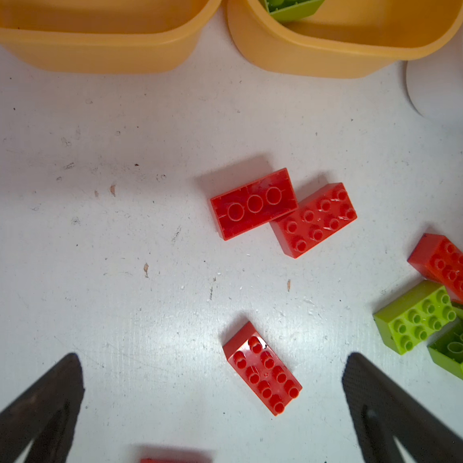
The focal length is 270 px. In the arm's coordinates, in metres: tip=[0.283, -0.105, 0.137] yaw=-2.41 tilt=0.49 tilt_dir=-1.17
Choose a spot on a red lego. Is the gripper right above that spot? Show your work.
Red lego: pixel (253, 358)
Where the gripper would land: (184, 282)
Gap right in the image ≈ 0.053 m
Gap up in the image ≈ -0.054 m
Image right, in the arm's axes = (cos(yaw), sin(yaw)) = (cos(-2.41), sin(-2.41)) = (-0.744, -0.668)
Image up, in the arm's axes = (-sin(yaw), cos(yaw)) = (0.668, -0.744)
Move = gap right × image right + gap up × image up = 0.053 × (-0.744, -0.668) + (-0.054) × (0.668, -0.744) = (-0.076, 0.005) m
Goal = tip + move = (0.283, -0.105) + (-0.076, 0.005) = (0.207, -0.100) m
Length of the move = √((-0.076)² + 0.005²) = 0.076 m
Lined up (within 0.02 m)? 0.076 ≥ 0.02, so no
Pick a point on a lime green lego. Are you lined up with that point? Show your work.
Lime green lego: pixel (419, 313)
Where the gripper would land: (184, 282)
Gap right in the image ≈ 0.206 m
Gap up in the image ≈ -0.030 m
Image right, in the arm's axes = (cos(yaw), sin(yaw)) = (cos(-2.41), sin(-2.41)) = (-0.744, -0.668)
Image up, in the arm's axes = (-sin(yaw), cos(yaw)) = (0.668, -0.744)
Move = gap right × image right + gap up × image up = 0.206 × (-0.744, -0.668) + (-0.030) × (0.668, -0.744) = (-0.173, -0.115) m
Goal = tip + move = (0.283, -0.105) + (-0.173, -0.115) = (0.110, -0.220) m
Length of the move = √((-0.173)² + (-0.115)²) = 0.208 m
Lined up (within 0.02 m)? 0.208 ≥ 0.02, so no
